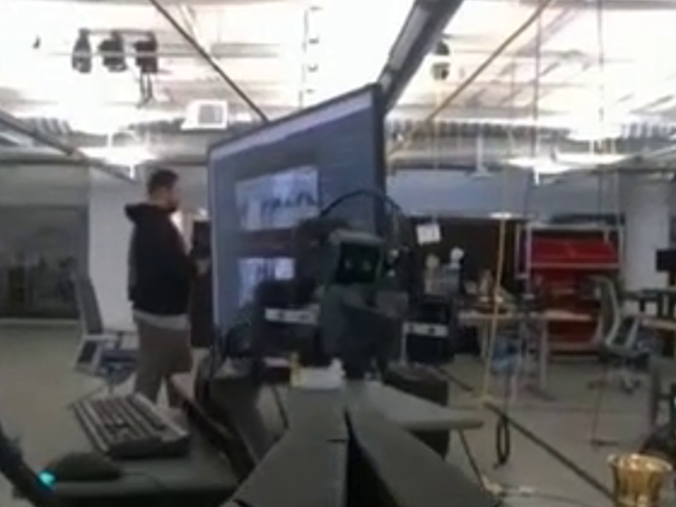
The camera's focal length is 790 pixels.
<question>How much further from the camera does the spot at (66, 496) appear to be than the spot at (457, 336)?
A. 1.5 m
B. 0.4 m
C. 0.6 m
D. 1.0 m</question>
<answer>B. 0.4 m</answer>
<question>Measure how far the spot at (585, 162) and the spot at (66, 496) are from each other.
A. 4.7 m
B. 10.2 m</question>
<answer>A. 4.7 m</answer>
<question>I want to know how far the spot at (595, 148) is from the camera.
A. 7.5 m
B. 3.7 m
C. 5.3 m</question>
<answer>C. 5.3 m</answer>
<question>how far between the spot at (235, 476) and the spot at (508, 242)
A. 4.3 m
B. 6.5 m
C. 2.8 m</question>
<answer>A. 4.3 m</answer>
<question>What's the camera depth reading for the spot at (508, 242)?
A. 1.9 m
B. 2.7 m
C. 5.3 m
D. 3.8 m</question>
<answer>C. 5.3 m</answer>
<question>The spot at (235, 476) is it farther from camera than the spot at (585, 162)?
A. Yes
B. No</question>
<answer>B. No</answer>
